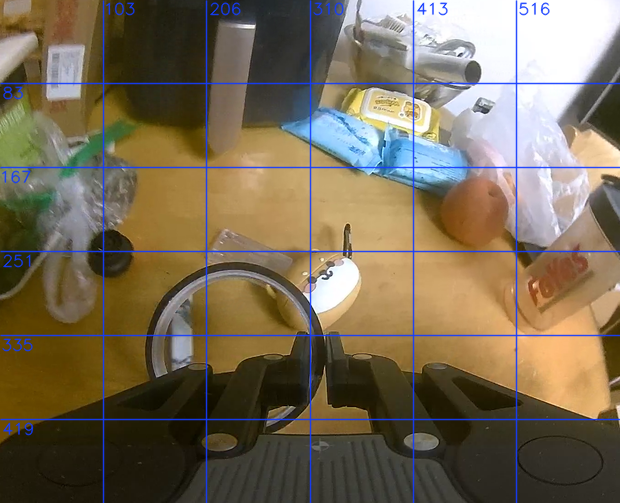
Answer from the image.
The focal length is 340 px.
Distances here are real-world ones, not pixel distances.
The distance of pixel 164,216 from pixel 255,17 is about 20.9 centimetres.
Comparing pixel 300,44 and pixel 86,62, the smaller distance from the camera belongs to pixel 86,62.
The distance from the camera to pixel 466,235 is 34.8 centimetres.
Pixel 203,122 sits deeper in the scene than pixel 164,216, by 7.4 centimetres.
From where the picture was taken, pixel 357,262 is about 31.7 centimetres away.
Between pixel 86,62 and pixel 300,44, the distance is 22.4 centimetres.
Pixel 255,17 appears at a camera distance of 26.5 centimetres.
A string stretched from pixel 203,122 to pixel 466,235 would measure 32.8 centimetres.
